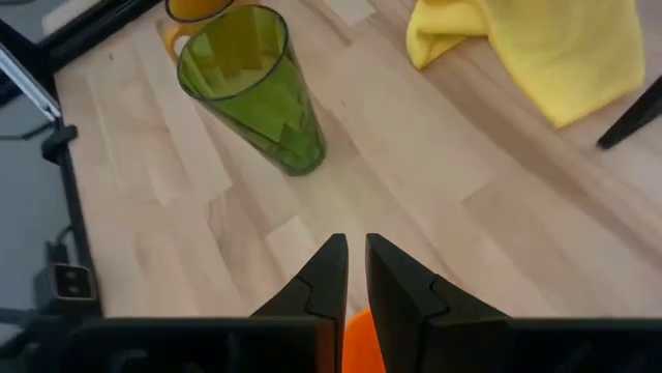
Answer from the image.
Q: Depth estimate for the point at (511, 303), please. Give it in cm. Just the number.
A: 28
Q: what's the real distance the point at (511, 303) to the point at (538, 193)
Give it in cm. Just the number.
A: 10
Q: From the camera's point of view, is the point at (562, 134) or the point at (167, 223) farther away?
A: point at (167, 223)
Q: Does the point at (234, 158) lie farther from the camera than the point at (532, 101)?
A: Yes.
Q: quick q: the point at (538, 193) under 20 cm from the cam?
A: No.
Q: What's the depth of the point at (90, 286) in this frame in cm? Just the number.
A: 37
Q: Measure the point at (562, 134) to the point at (234, 158), straight line. Give it in cm. Just the number.
A: 35
